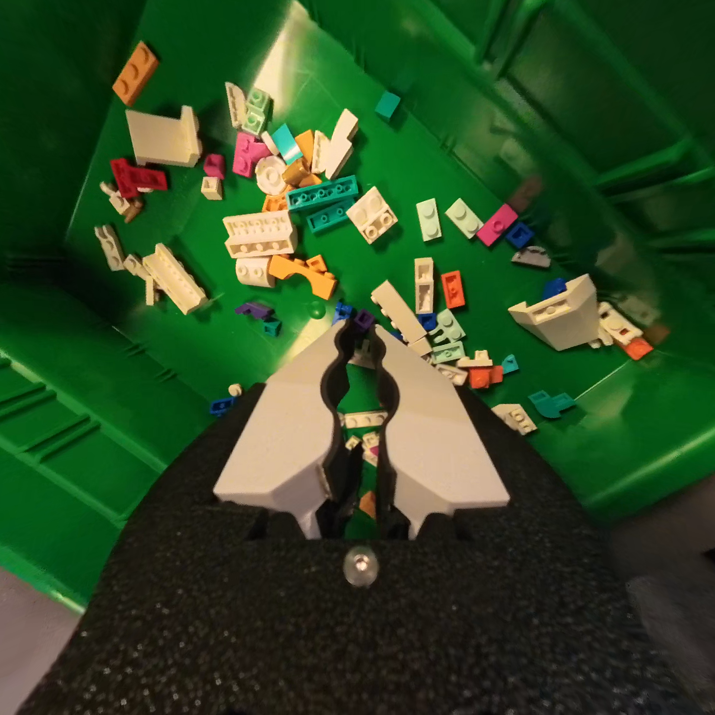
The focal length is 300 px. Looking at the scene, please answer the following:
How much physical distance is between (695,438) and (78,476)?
0.777 ft

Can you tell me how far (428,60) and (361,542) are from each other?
12.9cm

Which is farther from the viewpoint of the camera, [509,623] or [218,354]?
[218,354]

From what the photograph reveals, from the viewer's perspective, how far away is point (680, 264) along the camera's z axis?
84mm

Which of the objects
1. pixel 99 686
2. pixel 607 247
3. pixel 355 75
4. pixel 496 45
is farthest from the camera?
pixel 355 75

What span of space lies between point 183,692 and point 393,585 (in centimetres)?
3.0

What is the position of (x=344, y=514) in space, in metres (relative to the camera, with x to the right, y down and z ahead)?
(-0.007, 0.083, 0.159)

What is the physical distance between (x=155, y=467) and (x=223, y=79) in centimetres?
17.8

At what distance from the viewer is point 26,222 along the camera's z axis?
0.474ft

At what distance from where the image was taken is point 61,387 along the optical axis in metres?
0.140

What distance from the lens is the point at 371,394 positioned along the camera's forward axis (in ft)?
0.558

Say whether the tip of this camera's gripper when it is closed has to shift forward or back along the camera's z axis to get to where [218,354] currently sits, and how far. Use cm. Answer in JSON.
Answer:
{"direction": "forward", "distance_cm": 2.4}

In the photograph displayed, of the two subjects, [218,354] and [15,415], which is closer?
[15,415]

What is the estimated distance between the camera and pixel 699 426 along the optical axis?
107 millimetres

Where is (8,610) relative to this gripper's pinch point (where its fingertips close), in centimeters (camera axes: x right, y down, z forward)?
(-168.9, 124.0, 129.8)

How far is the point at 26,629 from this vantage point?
4.708ft

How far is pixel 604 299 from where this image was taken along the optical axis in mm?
134

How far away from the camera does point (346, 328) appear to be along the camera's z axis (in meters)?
0.126

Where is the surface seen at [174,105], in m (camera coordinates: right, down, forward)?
(-0.082, -0.114, 0.135)

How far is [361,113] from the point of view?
126 mm

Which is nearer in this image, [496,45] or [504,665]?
[504,665]

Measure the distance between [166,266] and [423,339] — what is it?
0.448ft

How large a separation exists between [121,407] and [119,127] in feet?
0.441

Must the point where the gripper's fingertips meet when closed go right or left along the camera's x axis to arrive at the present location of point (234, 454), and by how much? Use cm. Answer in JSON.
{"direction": "left", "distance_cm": 3.0}

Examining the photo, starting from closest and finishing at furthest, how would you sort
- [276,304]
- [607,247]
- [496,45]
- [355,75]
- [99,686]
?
[99,686], [496,45], [607,247], [355,75], [276,304]

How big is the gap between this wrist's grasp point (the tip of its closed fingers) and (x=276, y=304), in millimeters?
46

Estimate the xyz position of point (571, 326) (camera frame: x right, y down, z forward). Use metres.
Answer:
(0.093, -0.014, 0.131)
